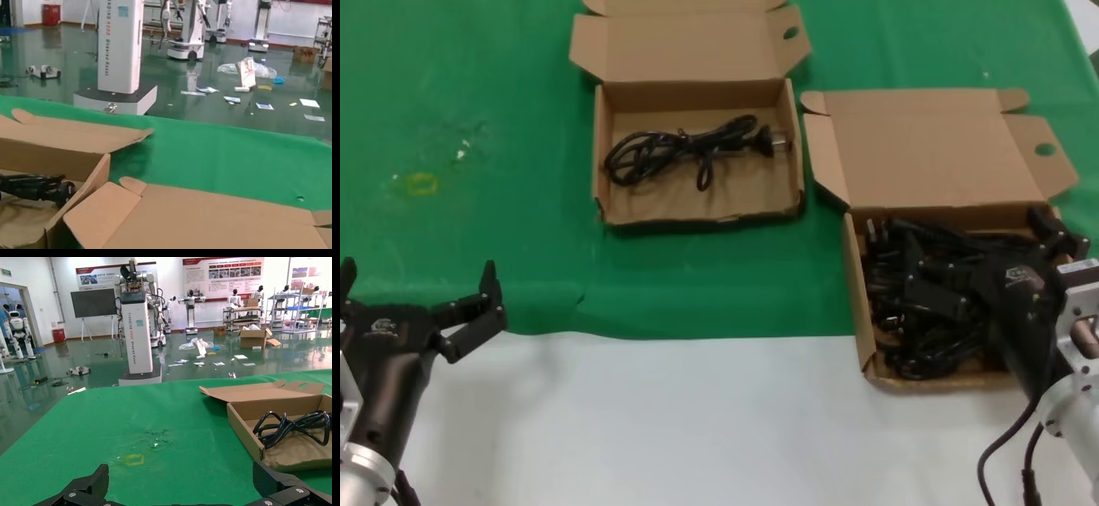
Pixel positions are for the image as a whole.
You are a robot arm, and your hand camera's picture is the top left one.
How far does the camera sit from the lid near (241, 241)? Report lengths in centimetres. 35.9 centimetres.
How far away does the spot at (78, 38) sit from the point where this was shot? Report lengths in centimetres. 659.5 centimetres.
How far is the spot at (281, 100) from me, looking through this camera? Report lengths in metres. 3.840 metres.
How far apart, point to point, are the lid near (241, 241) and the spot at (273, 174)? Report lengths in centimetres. 23.1 centimetres.
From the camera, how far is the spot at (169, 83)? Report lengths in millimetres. 4173 millimetres.
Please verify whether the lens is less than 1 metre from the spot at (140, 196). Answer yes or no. Yes.
